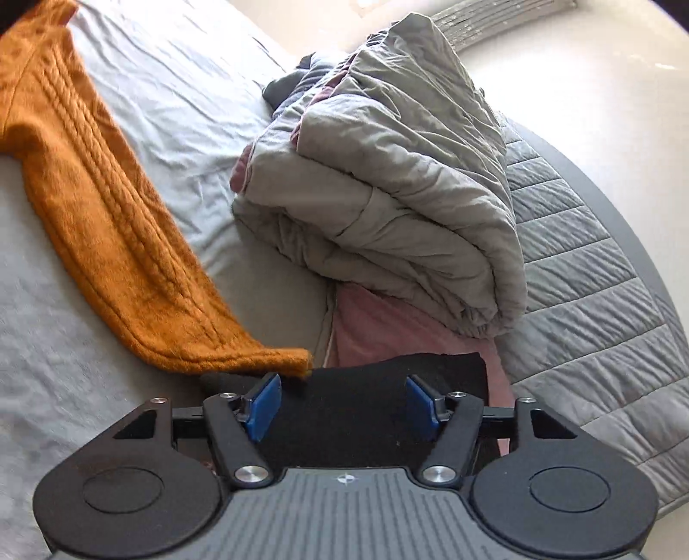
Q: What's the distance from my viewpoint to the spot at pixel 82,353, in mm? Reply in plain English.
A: Looks like 171 millimeters.
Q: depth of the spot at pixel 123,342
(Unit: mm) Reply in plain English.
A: It's roughly 205 millimeters from the lens.
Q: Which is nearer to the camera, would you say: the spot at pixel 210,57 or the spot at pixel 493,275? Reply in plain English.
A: The spot at pixel 493,275 is closer to the camera.
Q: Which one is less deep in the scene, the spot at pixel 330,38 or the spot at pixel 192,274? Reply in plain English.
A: The spot at pixel 192,274 is closer to the camera.
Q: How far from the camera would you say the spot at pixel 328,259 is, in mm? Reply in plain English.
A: I'd estimate 433 millimeters.
